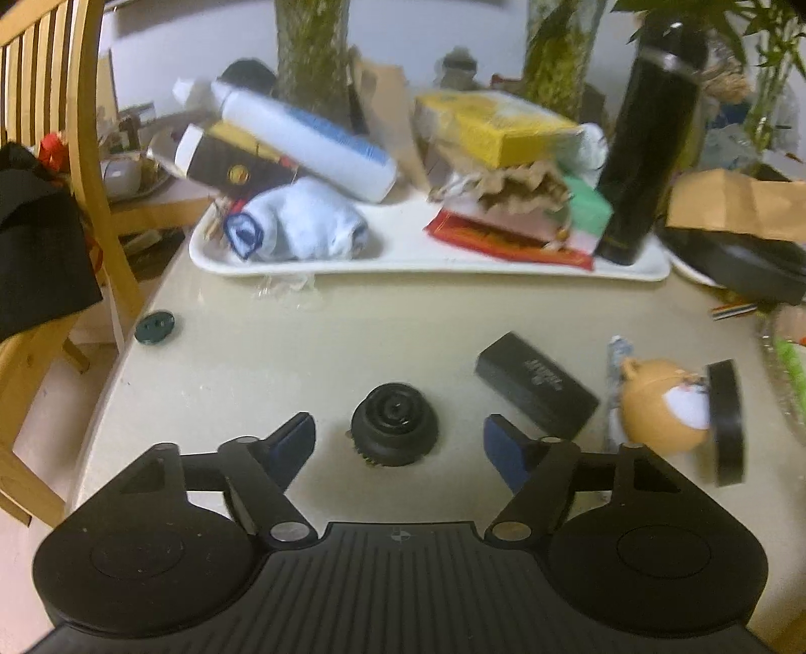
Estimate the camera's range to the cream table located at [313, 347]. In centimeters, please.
roughly 21.1 centimeters
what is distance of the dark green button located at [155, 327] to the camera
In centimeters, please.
roughly 20.8 centimeters
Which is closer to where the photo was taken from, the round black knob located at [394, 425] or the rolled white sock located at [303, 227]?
the round black knob
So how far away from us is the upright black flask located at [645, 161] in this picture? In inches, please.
roughly 9.2 inches
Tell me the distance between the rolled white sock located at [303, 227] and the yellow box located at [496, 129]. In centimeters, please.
roughly 14.7 centimeters
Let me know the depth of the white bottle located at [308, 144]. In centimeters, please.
roughly 27.4 centimeters
